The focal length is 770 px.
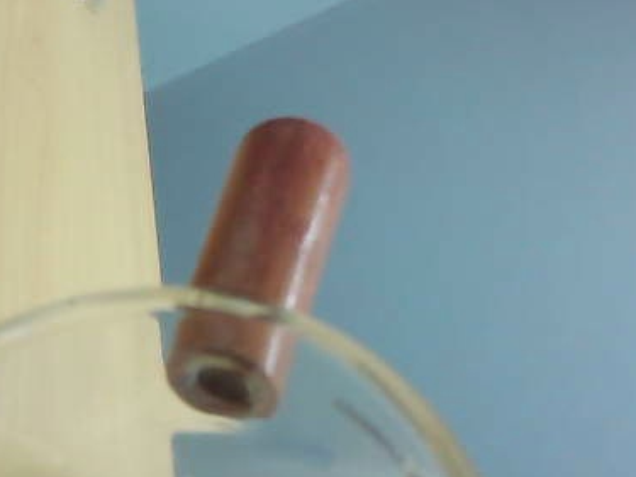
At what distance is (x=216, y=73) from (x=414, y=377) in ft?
3.92

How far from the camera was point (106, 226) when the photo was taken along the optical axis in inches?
26.29

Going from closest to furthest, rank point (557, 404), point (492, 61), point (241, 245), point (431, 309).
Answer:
point (241, 245), point (557, 404), point (431, 309), point (492, 61)

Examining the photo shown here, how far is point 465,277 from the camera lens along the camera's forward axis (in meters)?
1.74

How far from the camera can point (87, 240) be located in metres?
0.63

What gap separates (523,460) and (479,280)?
37.8 cm

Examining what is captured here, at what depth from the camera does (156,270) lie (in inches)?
28.88

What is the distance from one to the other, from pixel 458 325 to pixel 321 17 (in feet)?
3.55

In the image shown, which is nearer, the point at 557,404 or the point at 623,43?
the point at 557,404

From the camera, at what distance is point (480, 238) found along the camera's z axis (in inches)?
69.48

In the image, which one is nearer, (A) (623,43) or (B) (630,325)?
(B) (630,325)

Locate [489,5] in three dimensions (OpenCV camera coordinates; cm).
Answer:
(45.3, -61.6, 205.1)

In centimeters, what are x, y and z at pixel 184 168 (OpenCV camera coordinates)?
(-39.8, -20.6, 226.4)

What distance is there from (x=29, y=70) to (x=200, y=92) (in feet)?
5.86

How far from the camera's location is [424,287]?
5.804 ft

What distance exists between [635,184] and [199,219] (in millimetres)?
1100

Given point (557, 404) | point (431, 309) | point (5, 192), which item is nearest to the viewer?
point (5, 192)

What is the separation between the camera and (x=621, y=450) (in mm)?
1479

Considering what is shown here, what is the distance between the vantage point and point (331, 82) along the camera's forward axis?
7.105 feet

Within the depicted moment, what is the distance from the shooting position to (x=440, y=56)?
2039mm

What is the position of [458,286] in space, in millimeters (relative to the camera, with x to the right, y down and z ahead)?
(308, 103, 1738)

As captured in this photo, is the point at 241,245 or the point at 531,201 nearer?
the point at 241,245

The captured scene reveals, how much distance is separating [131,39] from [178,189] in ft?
4.45
